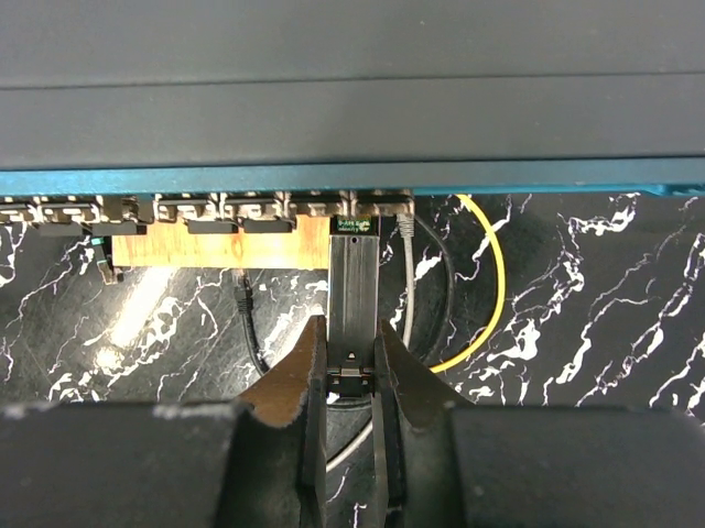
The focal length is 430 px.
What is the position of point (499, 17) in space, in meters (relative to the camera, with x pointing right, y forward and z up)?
(0.027, 0.082, 0.049)

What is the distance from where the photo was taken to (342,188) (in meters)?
0.086

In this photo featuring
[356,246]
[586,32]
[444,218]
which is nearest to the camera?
[586,32]

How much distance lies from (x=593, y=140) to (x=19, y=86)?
0.113 metres

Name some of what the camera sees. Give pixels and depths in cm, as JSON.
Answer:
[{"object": "switch", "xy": [332, 110], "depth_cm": 8.3}, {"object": "socket", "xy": [375, 202], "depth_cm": 9.3}, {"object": "plug", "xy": [355, 276], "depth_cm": 11.8}]

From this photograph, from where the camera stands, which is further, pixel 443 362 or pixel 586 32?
pixel 443 362

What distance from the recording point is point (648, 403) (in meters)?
0.429

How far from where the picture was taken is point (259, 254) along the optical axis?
1.291 feet

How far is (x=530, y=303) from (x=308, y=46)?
0.385 meters

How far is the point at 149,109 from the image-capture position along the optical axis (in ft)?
0.275

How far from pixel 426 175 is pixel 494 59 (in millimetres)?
26

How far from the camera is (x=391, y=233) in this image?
1.336ft

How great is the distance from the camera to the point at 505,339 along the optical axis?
1.375 ft

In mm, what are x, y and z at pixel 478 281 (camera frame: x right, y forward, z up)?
(117, 413, -12)

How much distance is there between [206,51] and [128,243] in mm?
355

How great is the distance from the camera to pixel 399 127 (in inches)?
3.29

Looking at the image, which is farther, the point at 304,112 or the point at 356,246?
the point at 356,246

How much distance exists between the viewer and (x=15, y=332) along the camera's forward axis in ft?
1.334
